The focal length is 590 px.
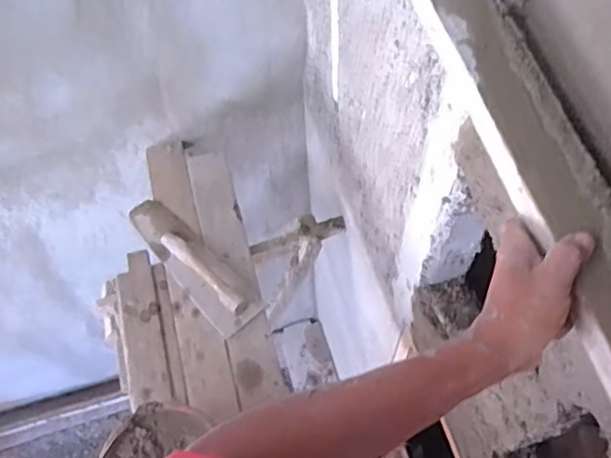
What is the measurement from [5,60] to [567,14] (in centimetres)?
138.3

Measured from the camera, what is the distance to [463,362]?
16.47 inches

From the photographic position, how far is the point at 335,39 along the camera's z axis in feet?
4.431

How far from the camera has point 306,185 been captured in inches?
91.58

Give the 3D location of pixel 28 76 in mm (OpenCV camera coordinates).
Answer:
(-714, -392, 1517)

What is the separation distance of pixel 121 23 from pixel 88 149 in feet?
1.651

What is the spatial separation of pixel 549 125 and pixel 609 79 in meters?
0.053

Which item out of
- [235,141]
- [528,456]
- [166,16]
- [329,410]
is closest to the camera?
[329,410]

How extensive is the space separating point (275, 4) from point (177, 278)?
77.6 centimetres

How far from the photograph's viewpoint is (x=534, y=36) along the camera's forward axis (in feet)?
1.753

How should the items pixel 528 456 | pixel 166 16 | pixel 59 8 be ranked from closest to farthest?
pixel 528 456, pixel 59 8, pixel 166 16

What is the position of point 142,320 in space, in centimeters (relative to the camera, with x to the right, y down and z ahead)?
(-42.9, 24.2, 155.3)

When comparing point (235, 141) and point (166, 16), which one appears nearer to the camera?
point (166, 16)

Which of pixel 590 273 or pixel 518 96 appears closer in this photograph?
pixel 590 273

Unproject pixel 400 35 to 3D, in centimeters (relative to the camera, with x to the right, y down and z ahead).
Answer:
(14.9, -30.3, 92.3)

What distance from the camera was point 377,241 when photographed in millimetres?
1447

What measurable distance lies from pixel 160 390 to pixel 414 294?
2.268 ft

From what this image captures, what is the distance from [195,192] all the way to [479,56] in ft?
4.442

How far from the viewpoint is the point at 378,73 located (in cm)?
108.1

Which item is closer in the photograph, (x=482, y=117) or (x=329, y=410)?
(x=329, y=410)

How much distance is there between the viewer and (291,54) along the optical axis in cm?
168.7

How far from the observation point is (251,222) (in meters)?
2.378

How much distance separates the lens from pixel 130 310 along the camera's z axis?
158.5 cm
